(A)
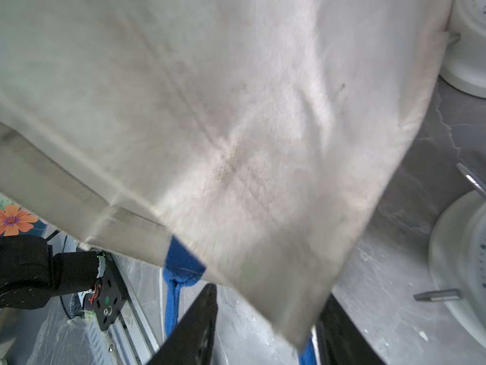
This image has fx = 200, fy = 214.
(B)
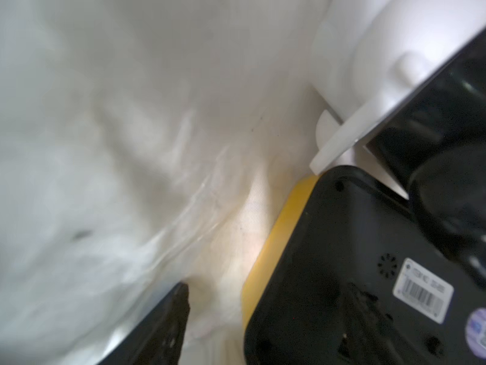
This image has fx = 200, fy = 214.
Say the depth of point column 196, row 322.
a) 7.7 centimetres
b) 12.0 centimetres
b
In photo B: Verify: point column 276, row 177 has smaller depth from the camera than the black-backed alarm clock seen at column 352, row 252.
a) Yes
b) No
b
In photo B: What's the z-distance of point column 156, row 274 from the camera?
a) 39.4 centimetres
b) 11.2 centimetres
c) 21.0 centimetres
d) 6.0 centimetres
b
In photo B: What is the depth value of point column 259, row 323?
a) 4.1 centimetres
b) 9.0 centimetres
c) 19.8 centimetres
b
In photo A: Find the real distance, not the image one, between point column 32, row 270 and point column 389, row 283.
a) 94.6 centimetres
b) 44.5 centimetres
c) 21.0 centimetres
b
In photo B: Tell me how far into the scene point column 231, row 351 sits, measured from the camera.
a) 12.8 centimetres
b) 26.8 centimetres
a
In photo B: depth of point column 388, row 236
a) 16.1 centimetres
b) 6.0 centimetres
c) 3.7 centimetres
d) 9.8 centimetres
d
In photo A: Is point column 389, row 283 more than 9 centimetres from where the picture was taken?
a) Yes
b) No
a
